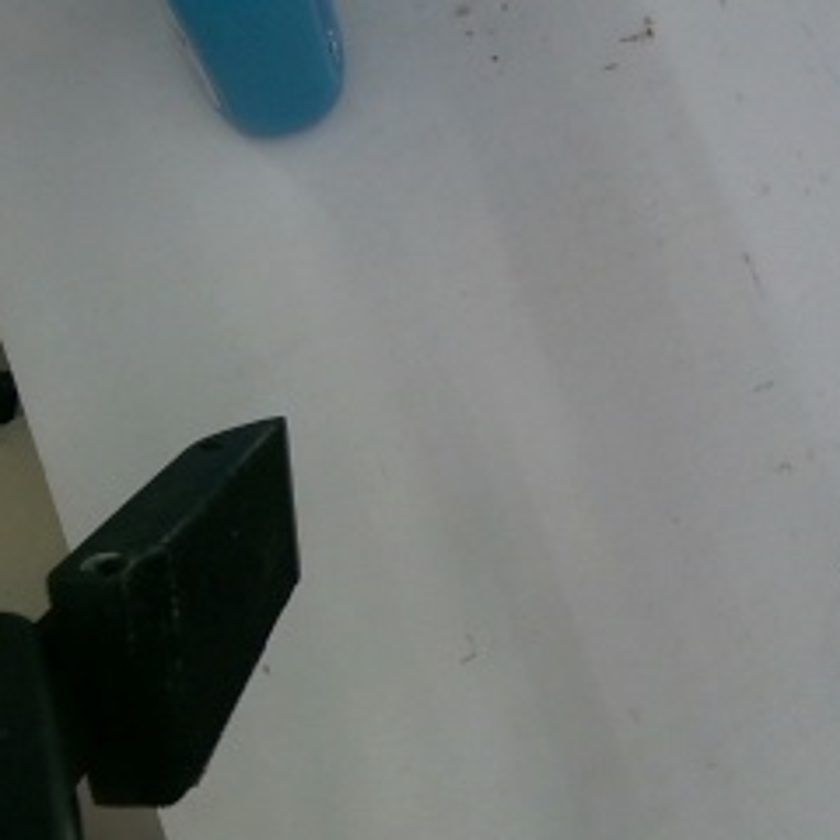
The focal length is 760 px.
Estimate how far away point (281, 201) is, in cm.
25.5
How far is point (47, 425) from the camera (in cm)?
23.8
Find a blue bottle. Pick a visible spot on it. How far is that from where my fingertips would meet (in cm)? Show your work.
Where the fingertips would meet: at (566, 463), depth ≈ 11.2 cm
Blue bottle: at (264, 43), depth ≈ 21.6 cm
Ahead = object depth - fingertip depth = 21.6 - 11.2 = 10.4 cm
Right of the fingertips ≈ -7.8 cm
Down from the fingertips ≈ -11.3 cm
Distance = sqrt(ahead^2 + right^2 + down^2) = sqrt(10.4^2 + (-7.8)^2 + (-11.3)^2) = 17.2 cm
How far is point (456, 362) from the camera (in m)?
0.248
